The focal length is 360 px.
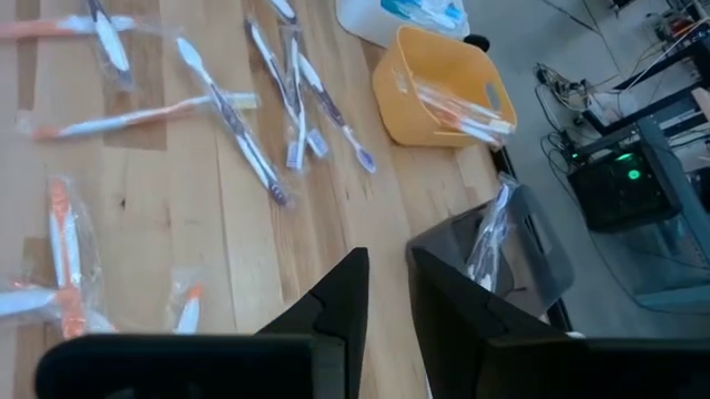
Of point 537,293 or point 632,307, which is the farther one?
point 632,307

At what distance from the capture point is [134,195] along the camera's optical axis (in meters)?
0.287

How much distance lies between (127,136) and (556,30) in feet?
14.729

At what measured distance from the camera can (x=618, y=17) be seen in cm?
495.9

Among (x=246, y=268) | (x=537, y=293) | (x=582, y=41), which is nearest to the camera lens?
(x=246, y=268)

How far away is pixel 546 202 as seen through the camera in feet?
7.789

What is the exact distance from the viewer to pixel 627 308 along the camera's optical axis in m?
2.411

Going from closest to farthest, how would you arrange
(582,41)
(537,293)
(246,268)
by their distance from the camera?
(246,268) → (537,293) → (582,41)

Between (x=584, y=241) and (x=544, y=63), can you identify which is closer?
(x=584, y=241)

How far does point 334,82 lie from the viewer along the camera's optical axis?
0.461m

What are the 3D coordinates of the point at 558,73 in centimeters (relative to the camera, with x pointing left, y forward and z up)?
(-187.4, 330.8, 117.1)

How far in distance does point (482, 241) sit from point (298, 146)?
0.799ft

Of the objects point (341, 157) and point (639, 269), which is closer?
point (341, 157)

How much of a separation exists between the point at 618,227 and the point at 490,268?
8.669ft

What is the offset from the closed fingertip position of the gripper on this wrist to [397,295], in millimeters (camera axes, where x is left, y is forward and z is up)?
(-35, 282, -85)

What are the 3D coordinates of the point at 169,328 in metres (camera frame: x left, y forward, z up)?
(0.139, 0.266, -0.096)

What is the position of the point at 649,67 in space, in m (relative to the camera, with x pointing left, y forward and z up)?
(-2.381, 2.896, 1.080)

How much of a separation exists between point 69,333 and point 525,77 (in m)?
3.294

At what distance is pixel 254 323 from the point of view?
300mm

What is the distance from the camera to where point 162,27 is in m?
0.356

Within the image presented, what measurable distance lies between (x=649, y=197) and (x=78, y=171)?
9.598ft

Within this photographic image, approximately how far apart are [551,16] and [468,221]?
174.52 inches

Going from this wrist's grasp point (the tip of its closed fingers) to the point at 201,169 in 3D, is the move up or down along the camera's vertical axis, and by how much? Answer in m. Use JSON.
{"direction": "up", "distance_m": 0.047}

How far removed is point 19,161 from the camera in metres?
0.254

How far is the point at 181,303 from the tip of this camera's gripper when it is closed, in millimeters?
230

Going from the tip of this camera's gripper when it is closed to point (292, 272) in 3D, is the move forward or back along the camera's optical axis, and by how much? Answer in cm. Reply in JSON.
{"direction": "forward", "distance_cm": 22.7}

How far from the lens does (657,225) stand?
2.662 metres
